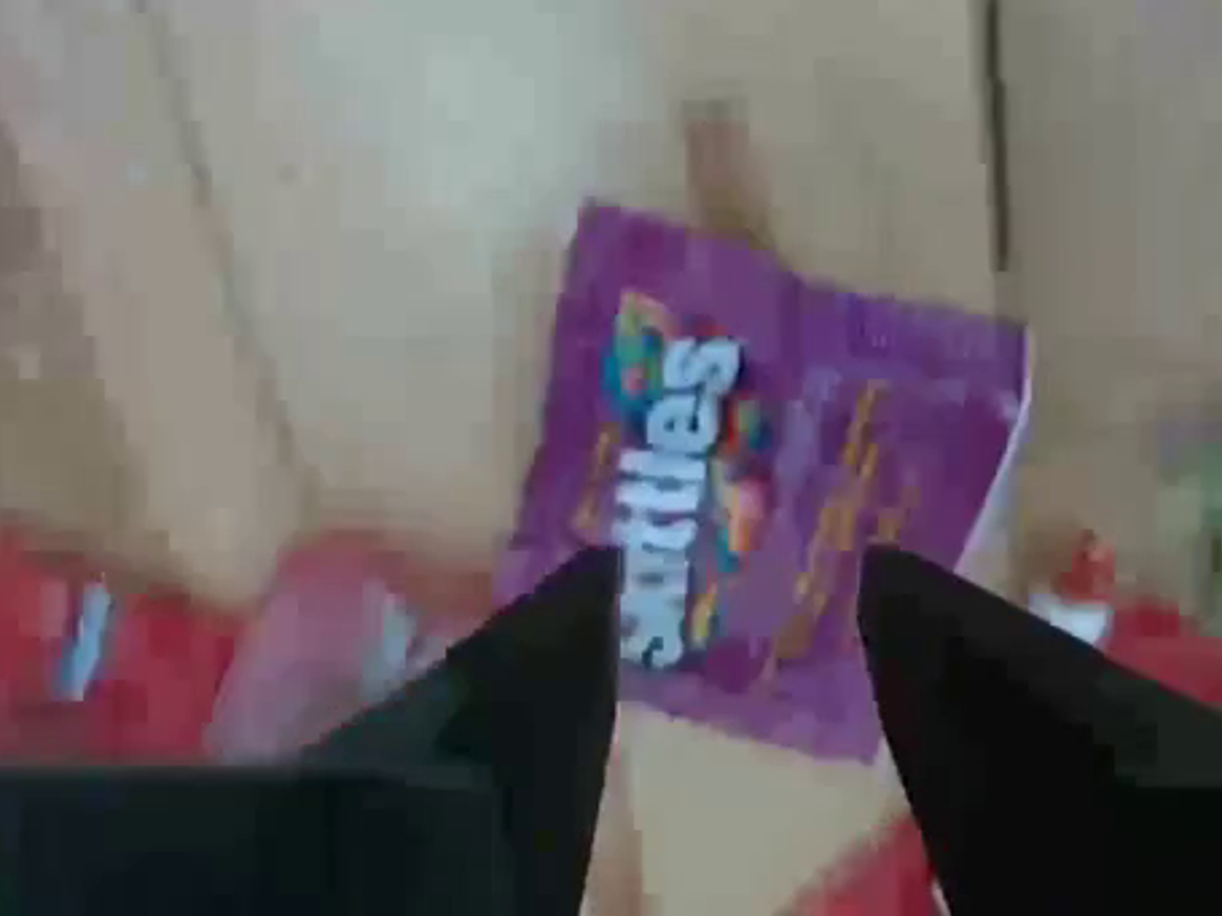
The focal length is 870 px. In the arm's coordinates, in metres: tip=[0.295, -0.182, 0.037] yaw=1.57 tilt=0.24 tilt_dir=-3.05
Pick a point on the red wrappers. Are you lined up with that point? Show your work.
Red wrappers: pixel (9, 675)
Where the gripper would land: (739, 541)
Offset right in the image ≈ -0.130 m
Offset up in the image ≈ -0.027 m
Image right, in the arm's axes = (cos(yaw), sin(yaw)) = (cos(1.57), sin(1.57)) = (0.001, 1.000)
Image up, in the arm's axes = (-sin(yaw), cos(yaw)) = (-1.000, 0.001)
Move = offset right × image right + offset up × image up = -0.130 × (0.001, 1.000) + (-0.027) × (-1.000, 0.001) = (0.027, -0.130) m
New position = tip + move = (0.295, -0.182) + (0.027, -0.130) = (0.322, -0.312) m
Length of the move = √(0.027² + (-0.130)²) = 0.133 m
Lined up (within 0.02 m)? 0.133 ≥ 0.02, so no
